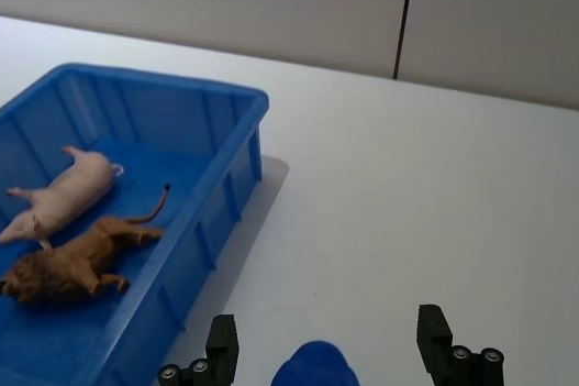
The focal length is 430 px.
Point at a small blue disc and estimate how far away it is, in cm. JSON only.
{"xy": [316, 382], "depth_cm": 20.5}
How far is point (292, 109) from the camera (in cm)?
42.6
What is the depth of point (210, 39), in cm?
50.4
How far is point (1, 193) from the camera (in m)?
0.298
